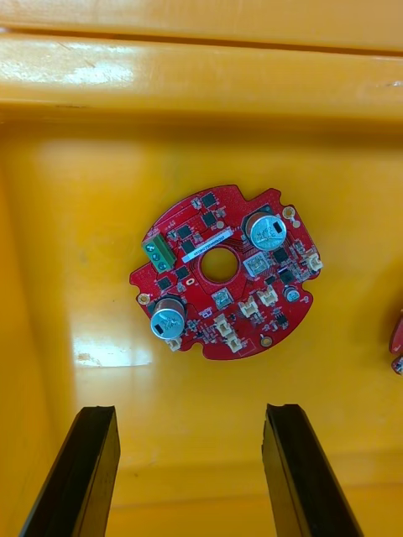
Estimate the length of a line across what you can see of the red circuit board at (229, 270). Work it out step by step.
Real span ~ 9.1 cm
Endpoints: (170, 208), (289, 334)
Span in pixels = sqrt((289 - 170)**2 + (334 - 208)**2) = 173 px
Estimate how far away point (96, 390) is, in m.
0.199
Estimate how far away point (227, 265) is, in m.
0.168
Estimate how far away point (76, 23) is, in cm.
7.6
